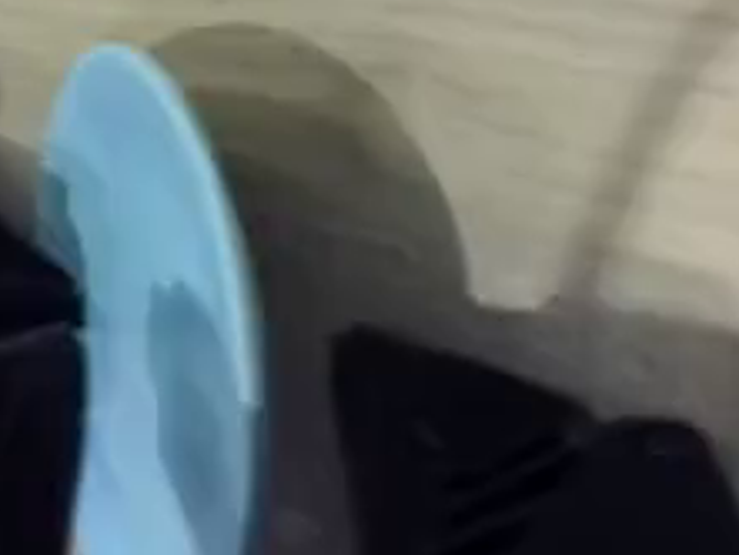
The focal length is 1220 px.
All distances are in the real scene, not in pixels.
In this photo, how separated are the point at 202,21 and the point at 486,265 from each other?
0.073 metres

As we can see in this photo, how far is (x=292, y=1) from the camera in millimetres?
222

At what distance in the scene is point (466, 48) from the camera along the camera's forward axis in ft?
0.678

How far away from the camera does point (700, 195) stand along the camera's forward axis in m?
0.192

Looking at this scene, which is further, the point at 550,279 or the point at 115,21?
the point at 115,21

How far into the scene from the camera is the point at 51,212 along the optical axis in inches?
10.04

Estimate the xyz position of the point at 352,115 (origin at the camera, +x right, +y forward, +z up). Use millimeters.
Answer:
(-3, 221, 29)

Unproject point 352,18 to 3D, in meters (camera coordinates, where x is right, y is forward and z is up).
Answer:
(-0.003, 0.217, 0.046)

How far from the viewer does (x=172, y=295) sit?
20.3 centimetres

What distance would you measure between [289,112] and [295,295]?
0.035 metres

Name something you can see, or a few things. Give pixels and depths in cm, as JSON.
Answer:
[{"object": "plate", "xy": [158, 399], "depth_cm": 21.6}]

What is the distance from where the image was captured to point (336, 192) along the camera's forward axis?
0.740ft

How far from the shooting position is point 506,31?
203 mm

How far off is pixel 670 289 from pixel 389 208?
5.0 centimetres

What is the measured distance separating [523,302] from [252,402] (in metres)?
0.053

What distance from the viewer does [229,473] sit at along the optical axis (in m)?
0.186
